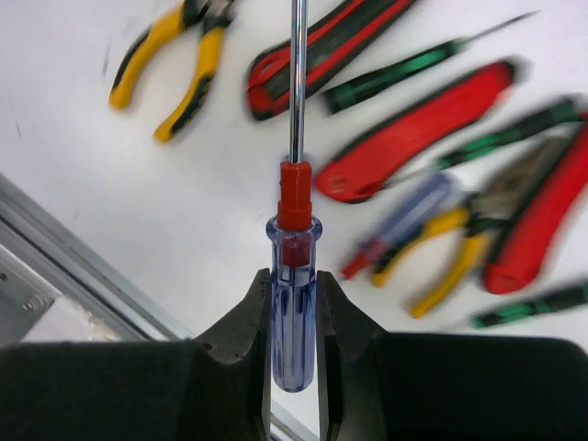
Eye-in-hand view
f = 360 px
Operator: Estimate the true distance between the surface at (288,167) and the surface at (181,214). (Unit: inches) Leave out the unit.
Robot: 7.2
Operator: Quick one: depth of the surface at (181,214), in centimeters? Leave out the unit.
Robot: 27.9
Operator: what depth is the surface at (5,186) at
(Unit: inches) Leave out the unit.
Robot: 11.1
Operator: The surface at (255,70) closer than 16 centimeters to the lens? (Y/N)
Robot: N
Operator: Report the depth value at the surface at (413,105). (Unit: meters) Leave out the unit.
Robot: 0.250
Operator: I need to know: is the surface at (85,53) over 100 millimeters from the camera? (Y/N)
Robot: Y
